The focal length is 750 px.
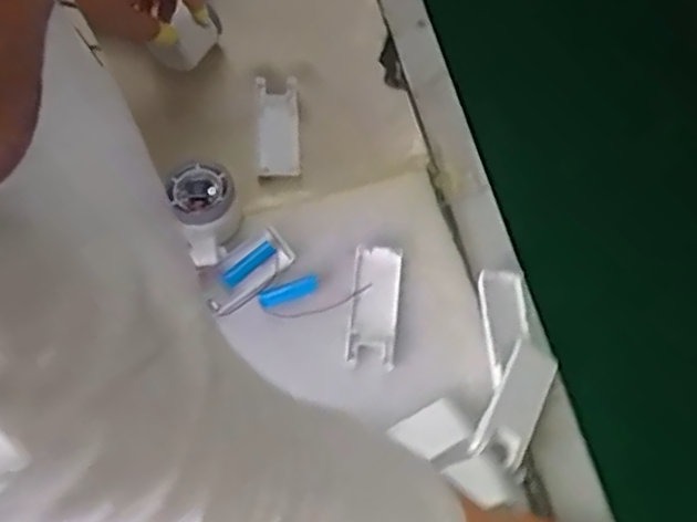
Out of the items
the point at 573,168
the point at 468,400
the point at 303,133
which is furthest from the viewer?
the point at 573,168

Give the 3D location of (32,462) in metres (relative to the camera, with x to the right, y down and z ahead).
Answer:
(-0.083, 0.053, 0.195)

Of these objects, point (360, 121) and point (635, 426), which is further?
point (635, 426)

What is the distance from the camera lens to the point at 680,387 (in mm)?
808

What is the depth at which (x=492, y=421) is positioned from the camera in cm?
55.6

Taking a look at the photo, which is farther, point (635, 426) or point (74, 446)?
point (635, 426)

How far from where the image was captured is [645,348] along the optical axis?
0.840m

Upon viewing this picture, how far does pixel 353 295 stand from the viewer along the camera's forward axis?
0.609 metres

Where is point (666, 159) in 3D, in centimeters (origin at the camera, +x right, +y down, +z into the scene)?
(33.5, -10.7, 78.6)

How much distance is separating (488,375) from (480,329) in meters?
0.039

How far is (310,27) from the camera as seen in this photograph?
0.713 meters

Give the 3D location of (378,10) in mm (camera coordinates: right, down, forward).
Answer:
(29, -242, 721)

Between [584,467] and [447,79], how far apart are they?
363mm

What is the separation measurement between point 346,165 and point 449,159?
0.092 metres

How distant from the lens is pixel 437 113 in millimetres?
683

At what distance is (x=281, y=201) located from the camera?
25.25 inches

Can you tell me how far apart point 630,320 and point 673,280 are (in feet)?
0.230

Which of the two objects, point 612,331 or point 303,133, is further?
point 612,331

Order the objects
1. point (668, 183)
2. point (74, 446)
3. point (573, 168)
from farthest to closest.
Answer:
point (573, 168) > point (668, 183) > point (74, 446)

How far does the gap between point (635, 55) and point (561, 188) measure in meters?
0.164

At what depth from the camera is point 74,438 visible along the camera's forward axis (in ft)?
0.666

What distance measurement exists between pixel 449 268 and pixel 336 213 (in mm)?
107

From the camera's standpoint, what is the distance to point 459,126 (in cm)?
67.9
